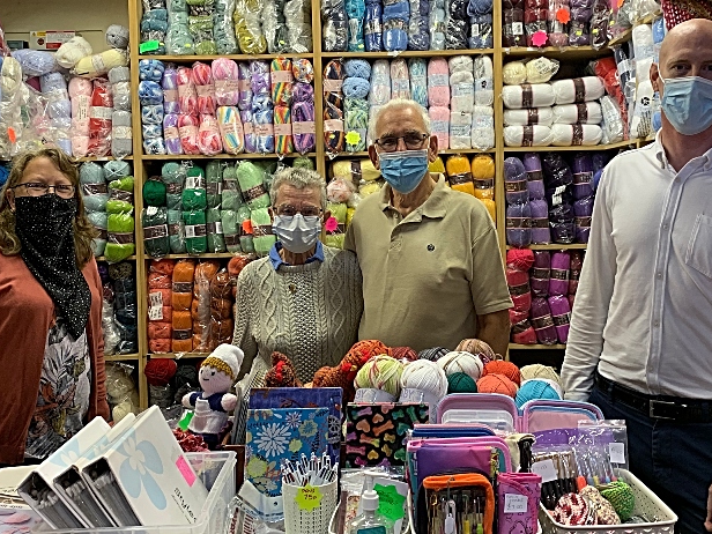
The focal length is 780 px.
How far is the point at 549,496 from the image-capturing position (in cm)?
135

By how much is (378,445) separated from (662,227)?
2.75 ft

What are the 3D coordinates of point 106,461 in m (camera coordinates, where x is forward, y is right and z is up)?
(1.09, -0.35, -0.27)

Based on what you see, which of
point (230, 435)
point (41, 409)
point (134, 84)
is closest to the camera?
point (230, 435)

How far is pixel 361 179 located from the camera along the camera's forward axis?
3.87 metres

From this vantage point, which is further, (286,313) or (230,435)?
(286,313)

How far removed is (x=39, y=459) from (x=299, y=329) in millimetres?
810

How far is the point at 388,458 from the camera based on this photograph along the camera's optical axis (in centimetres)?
153

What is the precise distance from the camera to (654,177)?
1830mm

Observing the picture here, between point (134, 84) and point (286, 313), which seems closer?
point (286, 313)

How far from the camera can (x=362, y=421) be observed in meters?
1.53

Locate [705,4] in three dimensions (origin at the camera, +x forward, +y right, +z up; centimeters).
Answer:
(236, 106, 80)

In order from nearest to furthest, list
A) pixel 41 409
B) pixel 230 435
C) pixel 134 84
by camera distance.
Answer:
pixel 230 435
pixel 41 409
pixel 134 84

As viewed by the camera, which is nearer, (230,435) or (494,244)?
(230,435)

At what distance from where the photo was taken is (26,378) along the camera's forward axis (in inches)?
83.6

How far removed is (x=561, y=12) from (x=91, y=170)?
2.44 meters

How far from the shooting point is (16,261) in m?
2.19

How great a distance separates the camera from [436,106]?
3.85 metres

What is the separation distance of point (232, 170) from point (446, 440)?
282 centimetres

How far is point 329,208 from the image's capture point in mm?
3751

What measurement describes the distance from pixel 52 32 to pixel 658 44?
3.13m

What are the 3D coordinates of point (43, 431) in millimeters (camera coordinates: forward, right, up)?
(2216, -890, -469)

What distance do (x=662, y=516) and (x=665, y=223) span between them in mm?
742
